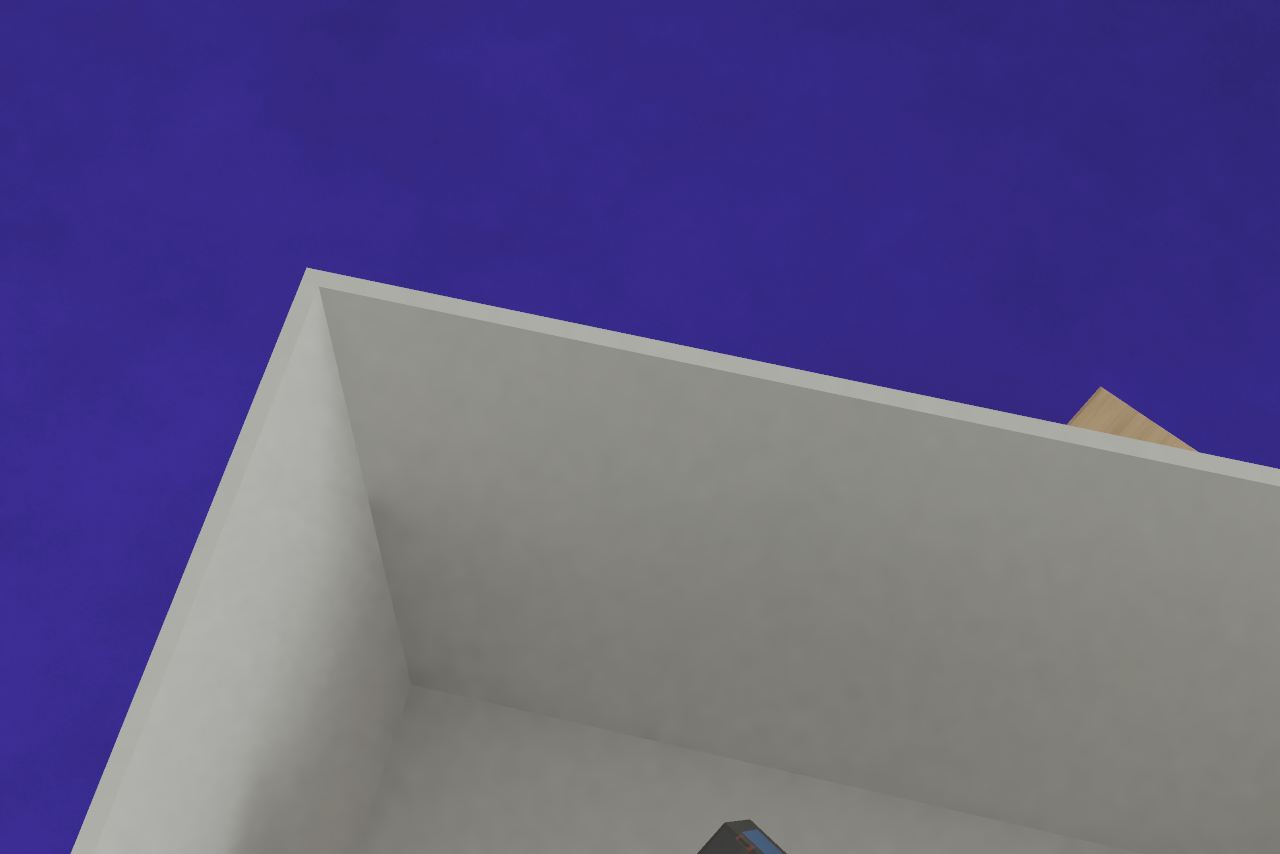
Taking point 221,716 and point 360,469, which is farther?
point 360,469

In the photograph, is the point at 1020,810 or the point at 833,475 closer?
the point at 833,475

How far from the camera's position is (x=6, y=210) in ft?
2.42

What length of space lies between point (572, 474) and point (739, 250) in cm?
24.7

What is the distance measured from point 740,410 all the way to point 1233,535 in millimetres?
111

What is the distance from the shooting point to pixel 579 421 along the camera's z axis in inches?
18.79

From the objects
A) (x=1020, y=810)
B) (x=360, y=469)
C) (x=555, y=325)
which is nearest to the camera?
(x=555, y=325)

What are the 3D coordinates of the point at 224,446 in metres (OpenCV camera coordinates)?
(-0.139, 0.007, 0.688)

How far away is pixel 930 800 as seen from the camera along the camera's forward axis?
61.8cm

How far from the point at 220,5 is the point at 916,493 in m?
0.43

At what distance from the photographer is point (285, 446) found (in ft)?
1.49

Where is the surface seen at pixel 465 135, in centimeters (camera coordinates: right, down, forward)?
(-6.4, -10.7, 75.6)

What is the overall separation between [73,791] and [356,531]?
0.16 m

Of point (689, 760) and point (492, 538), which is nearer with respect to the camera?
point (492, 538)

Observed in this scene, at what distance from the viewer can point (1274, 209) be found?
740 mm

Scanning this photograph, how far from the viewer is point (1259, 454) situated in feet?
2.26

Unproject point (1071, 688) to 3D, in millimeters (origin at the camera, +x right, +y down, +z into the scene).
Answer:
(111, 68, 532)

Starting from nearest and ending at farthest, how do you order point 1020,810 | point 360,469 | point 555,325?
1. point 555,325
2. point 360,469
3. point 1020,810

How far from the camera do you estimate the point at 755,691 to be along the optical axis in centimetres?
58.2

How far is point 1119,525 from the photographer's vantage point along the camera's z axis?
458 mm

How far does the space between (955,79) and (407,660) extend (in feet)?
1.02

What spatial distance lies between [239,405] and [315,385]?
0.775ft

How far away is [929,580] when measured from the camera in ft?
1.65
